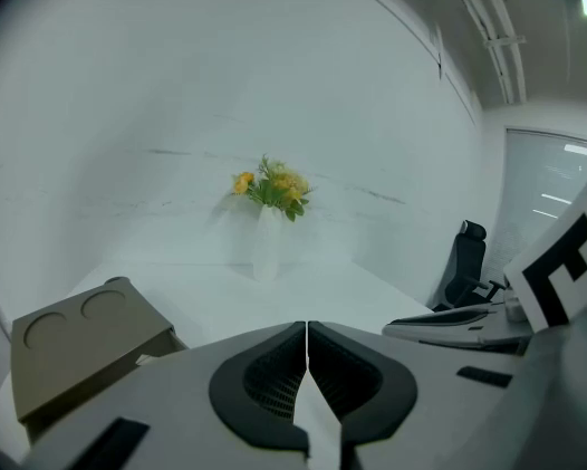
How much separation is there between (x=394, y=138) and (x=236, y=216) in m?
0.692

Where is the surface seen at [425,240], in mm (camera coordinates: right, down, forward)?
(866, 28, 921)

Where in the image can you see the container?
(78,344)

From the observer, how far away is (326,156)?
504 mm

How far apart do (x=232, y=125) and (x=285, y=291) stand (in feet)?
1.449

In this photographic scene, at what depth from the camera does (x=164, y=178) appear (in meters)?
0.359

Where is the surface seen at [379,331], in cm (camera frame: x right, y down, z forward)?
(18.2, 20.4, 29.8)

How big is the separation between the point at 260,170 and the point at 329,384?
0.419 metres

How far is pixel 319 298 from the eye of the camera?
1.286ft

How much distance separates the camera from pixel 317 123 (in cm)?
46.2

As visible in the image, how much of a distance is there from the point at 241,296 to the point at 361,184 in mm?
540

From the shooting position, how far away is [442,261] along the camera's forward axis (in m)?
1.193

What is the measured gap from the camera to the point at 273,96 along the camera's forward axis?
1.299ft

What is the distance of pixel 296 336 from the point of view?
0.090 metres

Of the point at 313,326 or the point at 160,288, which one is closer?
the point at 313,326

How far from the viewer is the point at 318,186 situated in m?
0.524

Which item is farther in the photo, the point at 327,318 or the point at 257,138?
the point at 257,138

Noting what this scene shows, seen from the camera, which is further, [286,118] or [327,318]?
[286,118]
